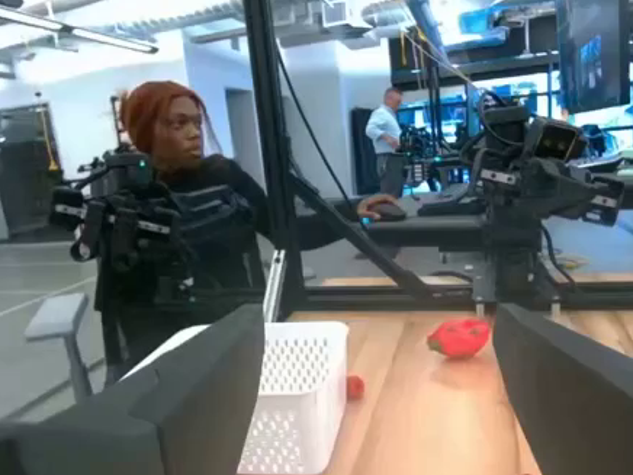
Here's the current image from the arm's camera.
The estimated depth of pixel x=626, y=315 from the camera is 0.627 metres.
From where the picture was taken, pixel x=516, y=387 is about 0.093 metres away.
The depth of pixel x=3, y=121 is 5.146 metres.
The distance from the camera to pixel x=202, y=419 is 0.070 metres.
